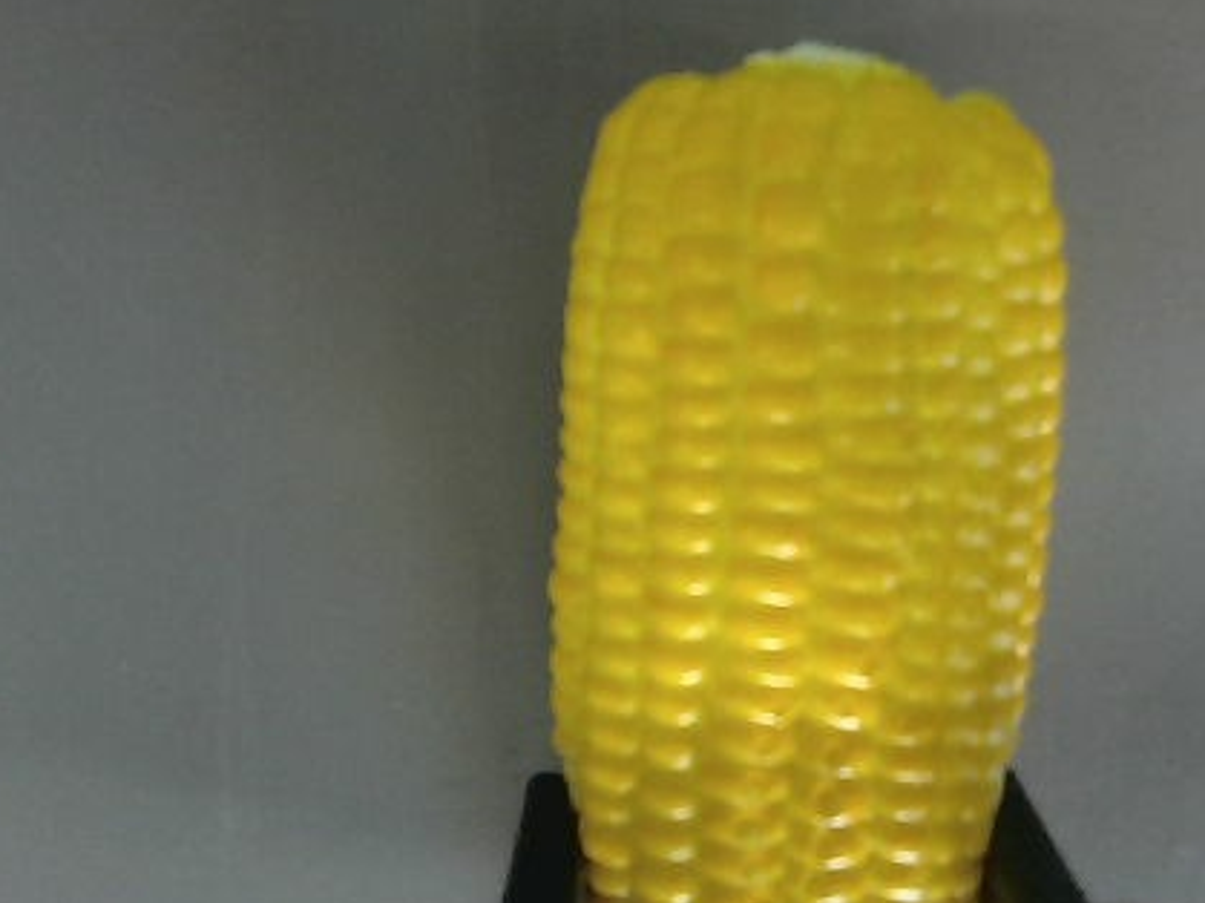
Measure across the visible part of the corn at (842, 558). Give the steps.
True size ≈ 4.9 cm
Endpoints: (555, 544), (1043, 569)
Size in pixels = √((1043 − 555)² + (569 − 544)²) = 489 px
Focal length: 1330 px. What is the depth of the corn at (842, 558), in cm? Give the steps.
Depth = focal length × true size ÷ size in pixels = 1330 × 4.9 ÷ 489 = 13.3 cm
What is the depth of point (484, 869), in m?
0.169
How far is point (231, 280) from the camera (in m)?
0.161
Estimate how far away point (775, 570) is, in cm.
12.5
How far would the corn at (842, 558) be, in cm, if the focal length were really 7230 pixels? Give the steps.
Depth = focal length × true size ÷ size in pixels = 7230 × 4.9 ÷ 489 = 72.4 cm
